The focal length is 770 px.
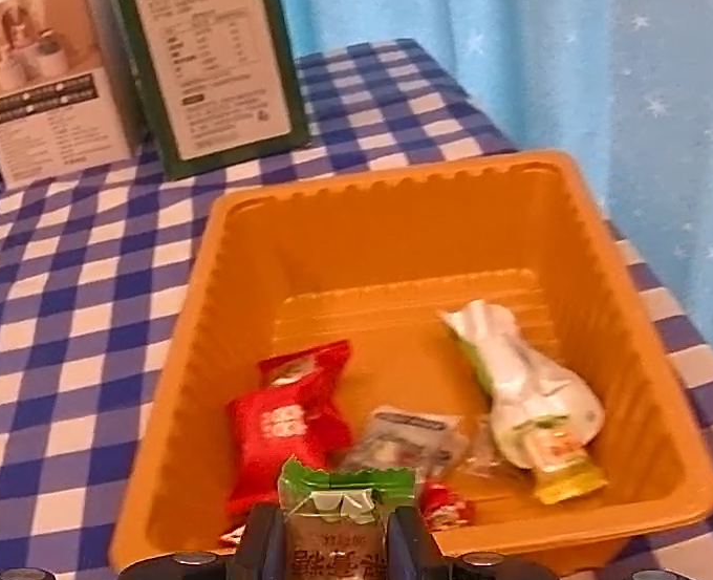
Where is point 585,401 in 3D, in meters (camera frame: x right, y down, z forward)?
(0.101, 0.048, 0.336)

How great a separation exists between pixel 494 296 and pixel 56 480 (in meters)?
0.266

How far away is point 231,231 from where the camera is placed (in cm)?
45.4

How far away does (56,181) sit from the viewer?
699mm

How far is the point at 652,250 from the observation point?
40.55 inches

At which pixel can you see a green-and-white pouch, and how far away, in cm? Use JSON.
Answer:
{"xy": [532, 399], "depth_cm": 34.3}

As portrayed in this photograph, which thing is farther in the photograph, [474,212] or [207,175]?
[207,175]

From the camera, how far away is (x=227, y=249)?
1.431 ft

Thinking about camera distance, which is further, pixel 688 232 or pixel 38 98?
pixel 688 232

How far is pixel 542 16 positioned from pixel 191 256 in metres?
0.571

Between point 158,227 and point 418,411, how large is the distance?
11.25 inches

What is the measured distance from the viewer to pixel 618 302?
1.096ft

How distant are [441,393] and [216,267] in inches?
5.29

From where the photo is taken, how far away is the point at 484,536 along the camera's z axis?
247 millimetres

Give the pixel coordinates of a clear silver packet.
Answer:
[408, 441]

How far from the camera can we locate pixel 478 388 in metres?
0.395

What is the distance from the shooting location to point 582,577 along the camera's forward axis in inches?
11.57

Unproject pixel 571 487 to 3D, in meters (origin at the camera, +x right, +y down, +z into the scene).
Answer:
(0.092, 0.083, 0.319)

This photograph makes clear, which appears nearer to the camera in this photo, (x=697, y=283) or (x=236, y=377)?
(x=236, y=377)

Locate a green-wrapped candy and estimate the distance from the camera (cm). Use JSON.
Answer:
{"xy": [340, 545], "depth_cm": 13.3}
